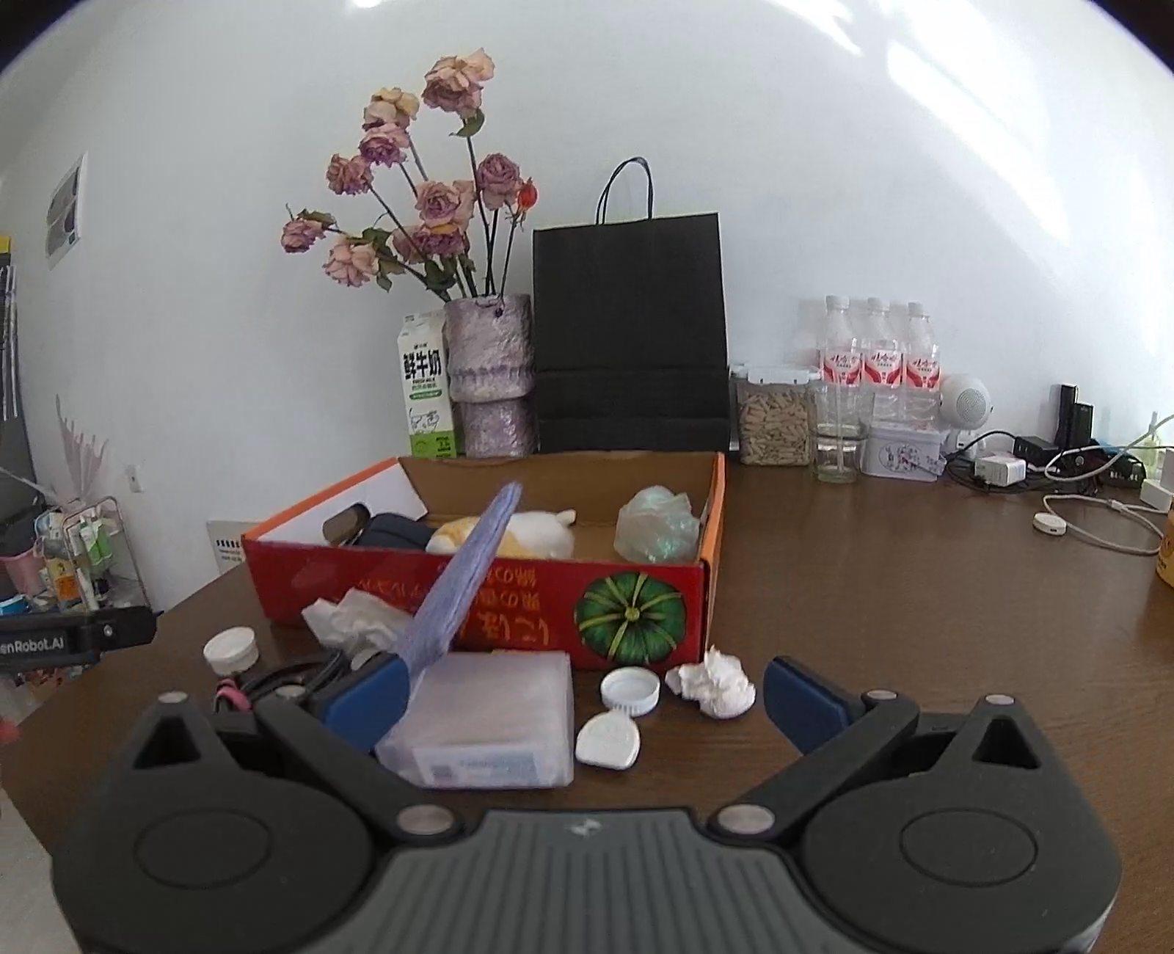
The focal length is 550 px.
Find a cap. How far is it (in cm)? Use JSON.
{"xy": [629, 690], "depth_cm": 27.3}
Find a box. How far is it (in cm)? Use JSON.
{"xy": [527, 604], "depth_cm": 29.3}
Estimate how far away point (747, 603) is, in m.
0.365
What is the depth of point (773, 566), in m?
0.413
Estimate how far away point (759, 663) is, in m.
0.299
